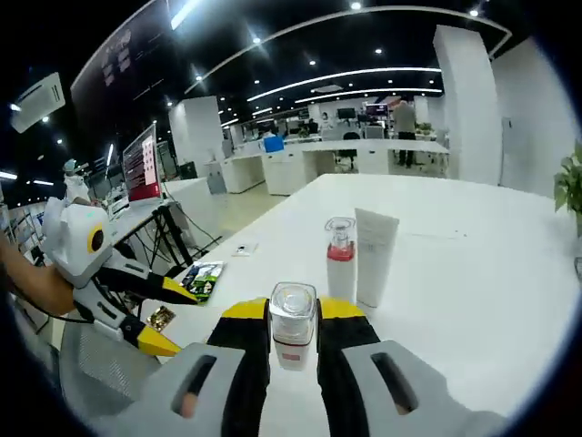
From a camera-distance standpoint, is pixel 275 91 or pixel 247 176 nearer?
pixel 247 176

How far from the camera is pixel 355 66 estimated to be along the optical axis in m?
3.595

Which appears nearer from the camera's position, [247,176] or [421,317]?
[421,317]

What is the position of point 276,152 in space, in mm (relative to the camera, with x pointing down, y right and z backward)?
(-985, -256, -2896)

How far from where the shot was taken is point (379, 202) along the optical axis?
663 millimetres

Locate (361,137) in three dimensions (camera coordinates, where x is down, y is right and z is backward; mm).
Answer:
(-1683, 1483, -3755)

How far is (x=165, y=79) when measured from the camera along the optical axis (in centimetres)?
254.5

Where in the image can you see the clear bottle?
(293, 323)

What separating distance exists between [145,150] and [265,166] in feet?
8.920

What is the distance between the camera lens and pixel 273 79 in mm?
4261

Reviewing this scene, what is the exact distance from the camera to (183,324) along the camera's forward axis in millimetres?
300

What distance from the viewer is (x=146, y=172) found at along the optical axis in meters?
0.468

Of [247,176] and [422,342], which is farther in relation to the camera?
[247,176]

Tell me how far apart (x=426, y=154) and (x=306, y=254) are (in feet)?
13.748

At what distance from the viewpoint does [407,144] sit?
2191mm

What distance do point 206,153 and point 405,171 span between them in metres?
4.408

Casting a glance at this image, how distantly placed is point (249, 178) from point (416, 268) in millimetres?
3838

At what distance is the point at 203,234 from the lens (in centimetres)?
200.7
